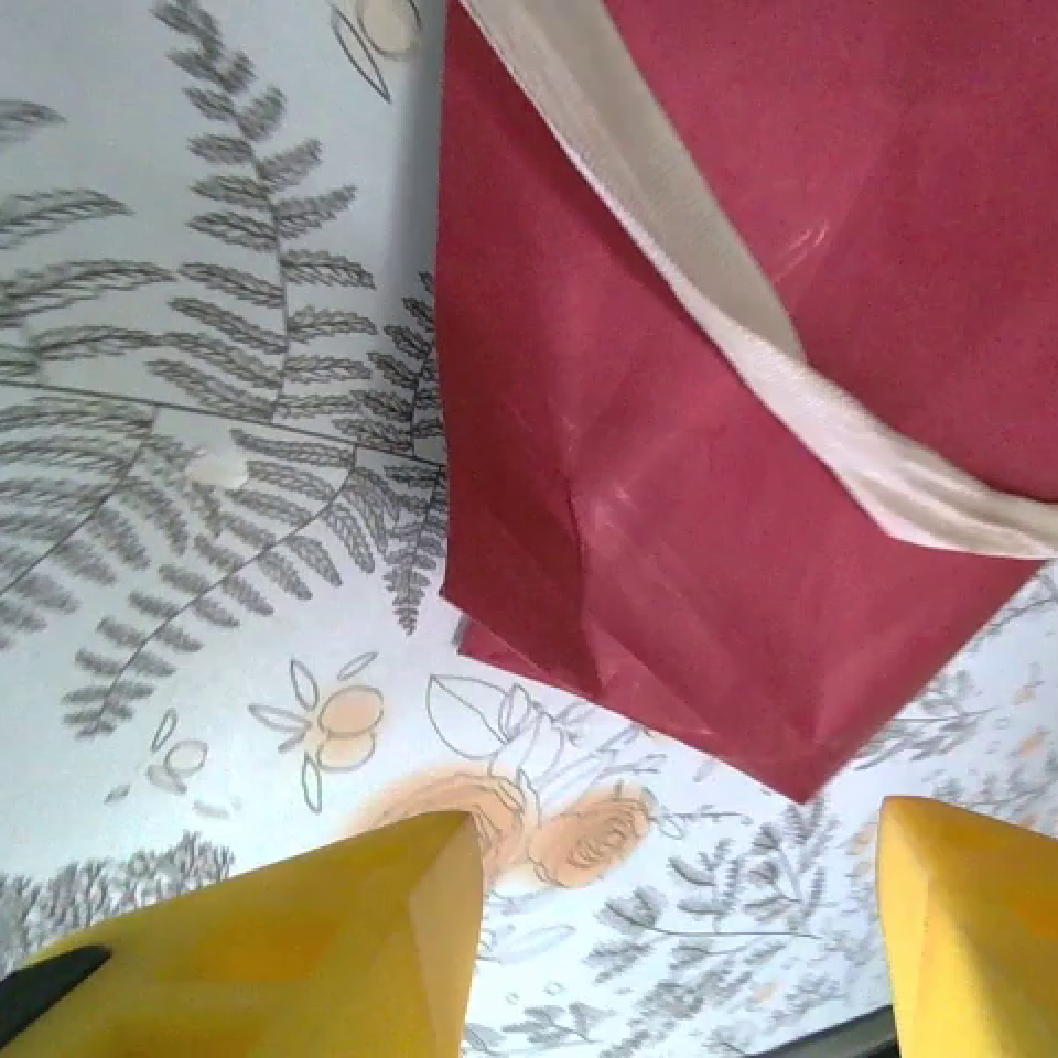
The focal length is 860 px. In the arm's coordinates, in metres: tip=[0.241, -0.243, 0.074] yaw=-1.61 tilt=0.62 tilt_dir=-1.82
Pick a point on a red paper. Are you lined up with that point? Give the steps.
Red paper: at (1028, 219)
Where the gripper would land if it went straight down: (483, 623)
Error right in the image ~ 0.101 m
Error up in the image ~ 0.045 m
Image right, in the arm's axes = (cos(yaw), sin(yaw)) = (cos(-1.61), sin(-1.61)) = (-0.039, -0.999)
Image up, in the arm's axes = (-sin(yaw), cos(yaw)) = (0.999, -0.039)
Move = error right * image right + error up * image up = 0.101 * (-0.039, -0.999) + 0.045 * (0.999, -0.039) = (0.041, -0.103) m
New position = tip + move = (0.241, -0.243) + (0.041, -0.103) = (0.282, -0.346) m
Length of the move = sqrt(0.041**2 + (-0.103)**2) = 0.111 m
Lined up (within 0.02 m)? 0.111 >= 0.02, so no
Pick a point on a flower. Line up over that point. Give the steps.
Flower: at (607, 825)
Where the gripper would land if it went straight down: (483, 623)
Error right in the image ~ 0.027 m
Error up in the image ~ -0.083 m
Image right, in the arm's axes = (cos(yaw), sin(yaw)) = (cos(-1.61), sin(-1.61)) = (-0.039, -0.999)
Image up, in the arm's axes = (-sin(yaw), cos(yaw)) = (0.999, -0.039)
Move = error right * image right + error up * image up = 0.027 * (-0.039, -0.999) + (-0.083) * (0.999, -0.039) = (-0.084, -0.024) m
New position = tip + move = (0.241, -0.243) + (-0.084, -0.024) = (0.157, -0.267) m
Length of the move = sqrt((-0.084)**2 + (-0.024)**2) = 0.087 m
Lined up before the move (within 0.02 m)? 0.087 >= 0.02, so no
